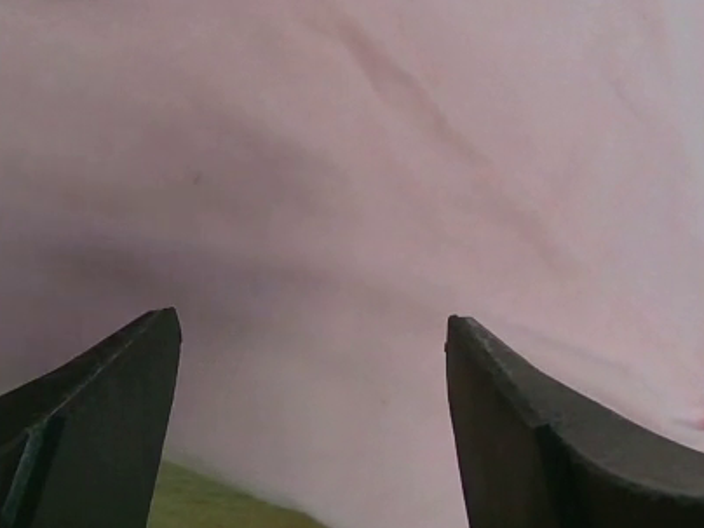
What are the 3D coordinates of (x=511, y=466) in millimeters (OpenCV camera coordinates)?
(22, 28, 95)

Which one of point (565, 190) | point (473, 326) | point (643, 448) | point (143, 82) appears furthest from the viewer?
point (565, 190)

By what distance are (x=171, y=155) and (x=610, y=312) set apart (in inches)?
7.23

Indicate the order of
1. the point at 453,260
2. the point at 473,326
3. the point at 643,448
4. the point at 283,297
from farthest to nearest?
the point at 453,260 → the point at 283,297 → the point at 473,326 → the point at 643,448

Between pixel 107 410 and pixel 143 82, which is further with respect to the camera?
pixel 143 82

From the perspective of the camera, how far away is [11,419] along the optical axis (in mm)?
89

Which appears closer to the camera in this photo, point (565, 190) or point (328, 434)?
point (328, 434)

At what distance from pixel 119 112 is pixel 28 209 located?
1.22 inches

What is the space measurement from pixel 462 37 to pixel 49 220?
13.1cm

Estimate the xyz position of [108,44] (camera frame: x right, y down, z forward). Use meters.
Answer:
(-0.057, -0.052, 0.156)

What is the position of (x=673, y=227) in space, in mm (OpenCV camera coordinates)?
(133, -15, 280)

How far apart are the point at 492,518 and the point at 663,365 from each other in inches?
8.53

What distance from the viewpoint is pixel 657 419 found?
0.299 m

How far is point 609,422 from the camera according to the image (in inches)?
3.53

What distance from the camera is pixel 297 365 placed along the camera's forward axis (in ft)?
0.657

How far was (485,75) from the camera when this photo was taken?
0.704ft

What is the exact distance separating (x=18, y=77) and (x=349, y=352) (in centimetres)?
11.7

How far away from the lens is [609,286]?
265 millimetres

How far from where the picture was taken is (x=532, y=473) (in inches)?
3.34

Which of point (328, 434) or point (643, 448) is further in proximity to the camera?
point (328, 434)

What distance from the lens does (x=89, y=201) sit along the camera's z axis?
0.161 meters

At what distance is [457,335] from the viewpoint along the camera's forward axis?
13.6 centimetres

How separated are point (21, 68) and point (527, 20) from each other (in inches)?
6.07
